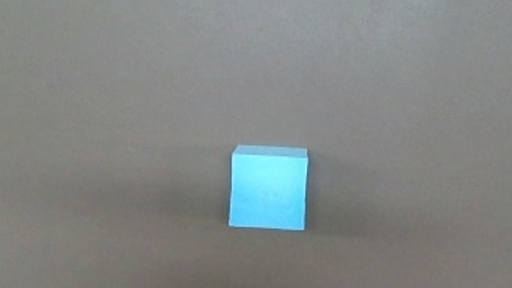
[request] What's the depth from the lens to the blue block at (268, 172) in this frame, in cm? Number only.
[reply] 48.5
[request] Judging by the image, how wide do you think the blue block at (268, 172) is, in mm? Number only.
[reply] 59
